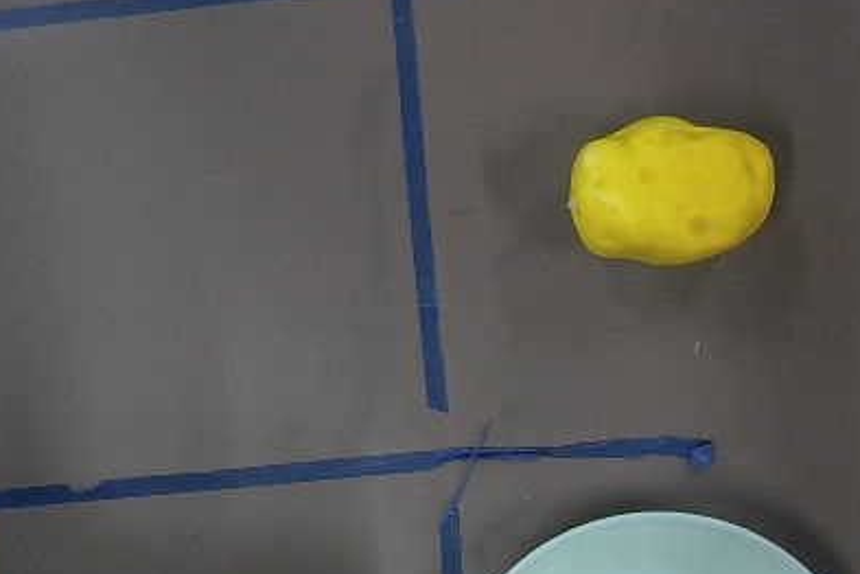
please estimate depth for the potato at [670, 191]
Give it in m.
0.433 meters
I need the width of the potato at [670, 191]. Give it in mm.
90 millimeters
